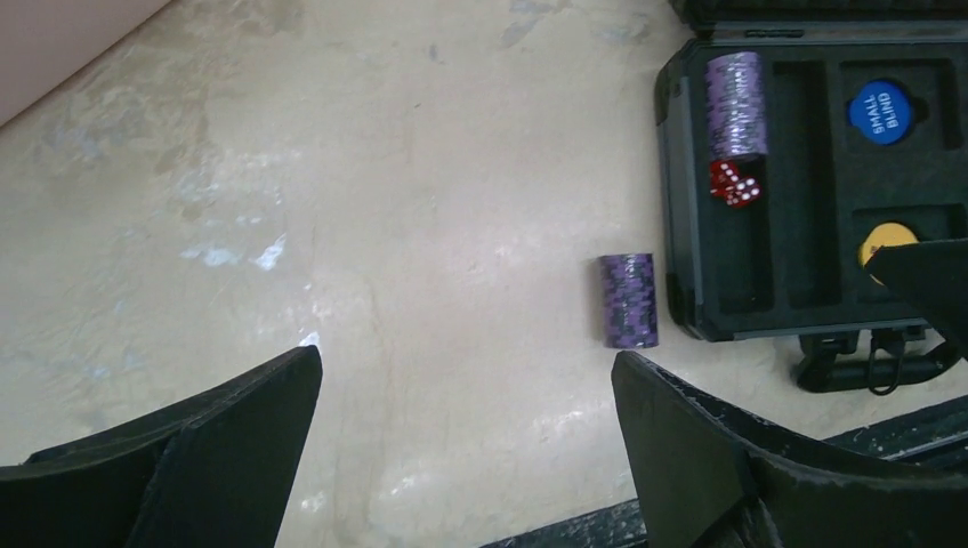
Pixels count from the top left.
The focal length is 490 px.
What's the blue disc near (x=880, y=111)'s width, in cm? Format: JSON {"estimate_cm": 4.9}
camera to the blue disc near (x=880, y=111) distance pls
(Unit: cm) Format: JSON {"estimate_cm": 37.0}
